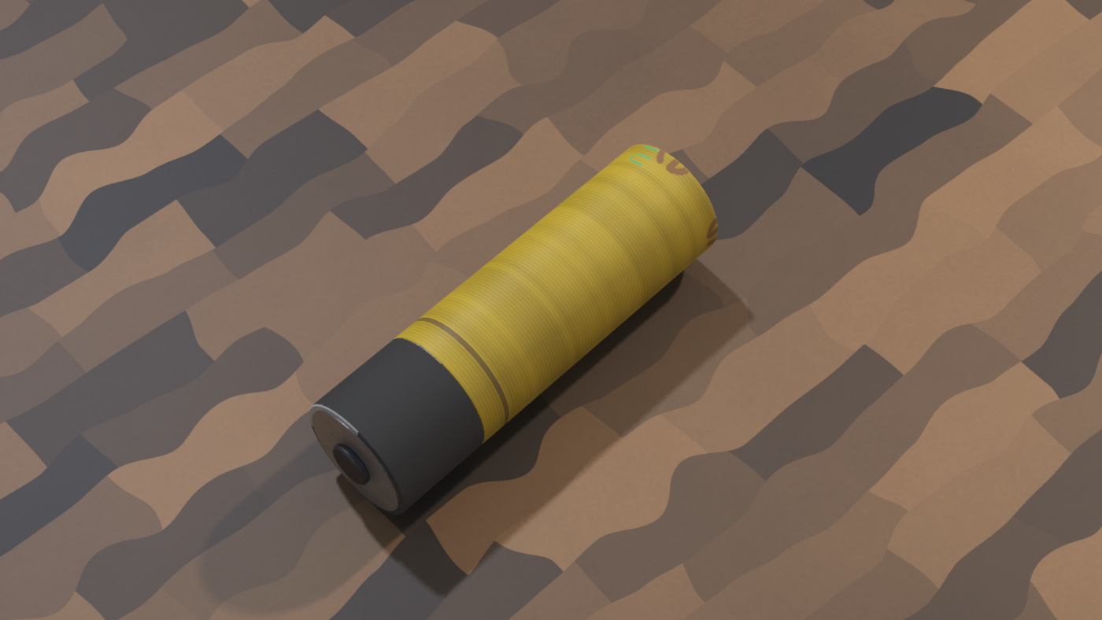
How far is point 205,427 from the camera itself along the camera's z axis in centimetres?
29.7

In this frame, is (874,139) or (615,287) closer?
(615,287)

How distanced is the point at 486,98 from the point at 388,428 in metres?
0.08

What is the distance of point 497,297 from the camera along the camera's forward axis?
286 mm

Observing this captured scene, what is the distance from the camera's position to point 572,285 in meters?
0.29

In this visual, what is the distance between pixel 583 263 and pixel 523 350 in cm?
1.7

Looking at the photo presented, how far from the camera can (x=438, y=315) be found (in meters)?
0.29

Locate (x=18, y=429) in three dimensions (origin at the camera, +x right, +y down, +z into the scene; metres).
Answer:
(-0.084, 0.019, 0.297)

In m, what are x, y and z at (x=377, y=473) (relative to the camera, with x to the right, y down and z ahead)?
(-0.025, 0.024, 0.277)

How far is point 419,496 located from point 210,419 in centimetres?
4.0

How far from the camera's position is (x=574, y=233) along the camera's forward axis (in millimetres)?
292

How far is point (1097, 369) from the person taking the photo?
30.3 cm

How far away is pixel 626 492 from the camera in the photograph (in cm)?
29.0

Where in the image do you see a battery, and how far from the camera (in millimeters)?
(513, 328), 284 millimeters

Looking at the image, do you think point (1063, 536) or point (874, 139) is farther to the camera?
point (874, 139)

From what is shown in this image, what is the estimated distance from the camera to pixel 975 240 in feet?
1.04

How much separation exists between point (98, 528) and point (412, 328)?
0.06 m

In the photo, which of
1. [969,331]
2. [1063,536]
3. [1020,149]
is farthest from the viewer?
[1020,149]
